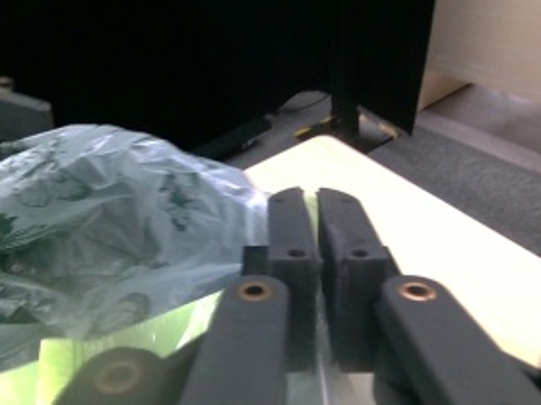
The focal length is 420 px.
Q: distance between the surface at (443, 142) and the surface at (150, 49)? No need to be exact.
4 feet
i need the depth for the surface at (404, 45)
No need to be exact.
5 feet
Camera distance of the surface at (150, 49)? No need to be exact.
4 feet
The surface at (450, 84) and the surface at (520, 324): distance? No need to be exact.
6 feet
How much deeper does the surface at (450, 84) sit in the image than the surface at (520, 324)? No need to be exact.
5 feet
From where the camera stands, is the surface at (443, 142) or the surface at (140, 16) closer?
the surface at (140, 16)
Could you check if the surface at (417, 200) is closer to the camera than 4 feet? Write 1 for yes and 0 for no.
1
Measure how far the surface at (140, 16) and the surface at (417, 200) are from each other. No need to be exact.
4 feet
